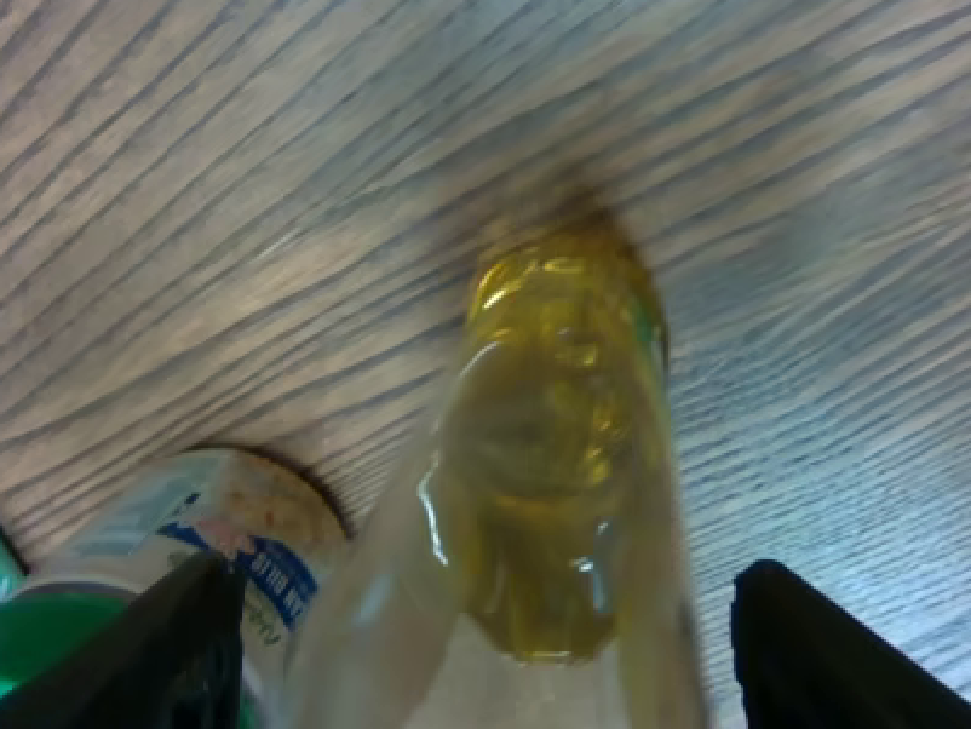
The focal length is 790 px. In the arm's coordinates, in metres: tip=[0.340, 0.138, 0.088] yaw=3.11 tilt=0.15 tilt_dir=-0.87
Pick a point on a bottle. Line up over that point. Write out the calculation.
Bottle: at (512, 483)
Going straight down, the gripper lands at: (548, 357)
Error right in the picture ≈ -0.007 m
Error up in the picture ≈ -0.027 m
Picture right, in the arm's axes = (cos(yaw), sin(yaw)) = (cos(3.11), sin(3.11)) = (-1.000, 0.032)
Picture up, in the arm's axes = (-sin(yaw), cos(yaw)) = (-0.032, -1.000)
Move = error right * picture right + error up * picture up = -0.007 * (-1.000, 0.032) + (-0.027) * (-0.032, -1.000) = (0.008, 0.027) m
Target = tip + move = (0.340, 0.138) + (0.008, 0.027) = (0.348, 0.165) m
Distance to move = sqrt(0.008^2 + 0.027^2) = 0.028 m
Lined up already (within 0.02 m)? 0.028 >= 0.02, so no
